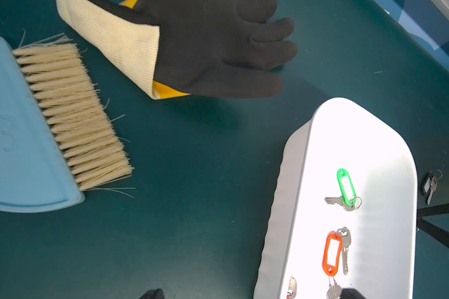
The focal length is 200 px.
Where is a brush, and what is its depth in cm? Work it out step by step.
Location: (70, 115)
Opposite edges: (48, 38), (48, 210)
Size in the image = 210 - 38 = 172 px
True size ≈ 12.4 cm
Depth = focal length * true size / size in the image = 200 * 12.4 / 172 = 14.4 cm
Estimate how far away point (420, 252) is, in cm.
32.8
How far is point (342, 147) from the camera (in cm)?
25.1
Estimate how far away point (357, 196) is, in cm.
26.7
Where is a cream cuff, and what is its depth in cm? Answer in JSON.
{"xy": [116, 40], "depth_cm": 15.7}
